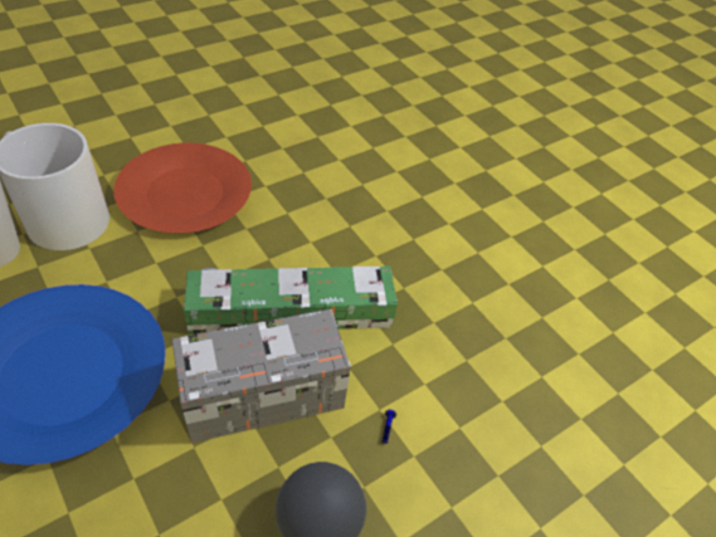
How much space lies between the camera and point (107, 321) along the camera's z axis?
56.2cm

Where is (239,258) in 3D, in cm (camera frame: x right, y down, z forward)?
(-12.3, -1.0, 63.8)

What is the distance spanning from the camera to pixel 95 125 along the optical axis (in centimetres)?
75.7

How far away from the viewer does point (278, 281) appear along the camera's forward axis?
1.881 feet

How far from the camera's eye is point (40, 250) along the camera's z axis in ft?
2.035

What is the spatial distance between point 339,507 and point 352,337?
0.197 meters

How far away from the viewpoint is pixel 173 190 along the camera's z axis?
689 mm

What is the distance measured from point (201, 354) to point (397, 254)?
26.0 cm

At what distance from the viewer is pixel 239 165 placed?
711 mm

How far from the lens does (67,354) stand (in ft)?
1.775

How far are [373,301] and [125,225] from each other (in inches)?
11.24

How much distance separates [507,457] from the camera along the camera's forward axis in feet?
1.704

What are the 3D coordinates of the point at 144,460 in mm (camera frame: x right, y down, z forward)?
(-173, 155, 488)

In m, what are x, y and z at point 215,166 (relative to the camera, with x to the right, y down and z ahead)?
(-0.165, -0.118, 0.715)

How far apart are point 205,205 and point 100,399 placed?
248 millimetres

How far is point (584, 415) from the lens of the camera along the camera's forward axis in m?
0.553

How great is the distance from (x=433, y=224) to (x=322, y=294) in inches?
7.52
